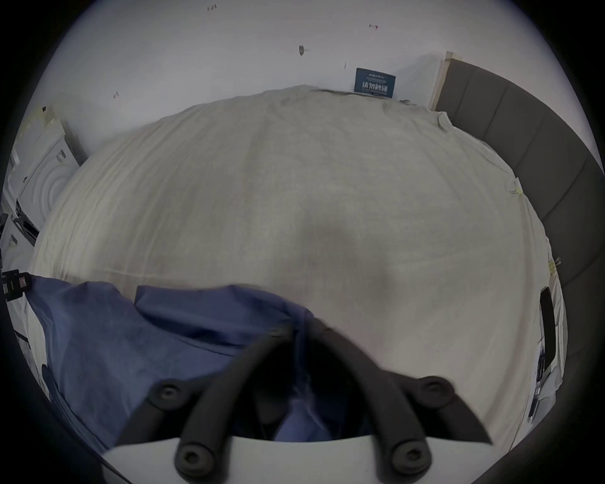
The distance between the lens and point (x=153, y=314) is 118 millimeters.
Point (x=345, y=98) and point (x=233, y=335) differ in depth, and the closer of them is point (x=233, y=335).
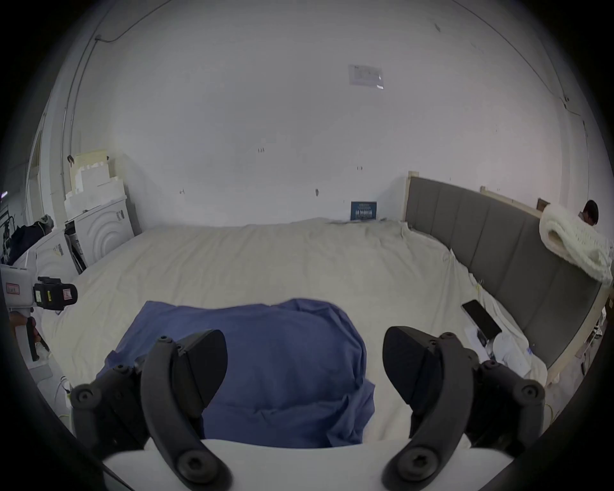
The distance between the lens and point (x=252, y=330) is 393 millimeters.
Point (x=248, y=213) and point (x=286, y=120) differ in depth, and the closer of them is point (x=286, y=120).
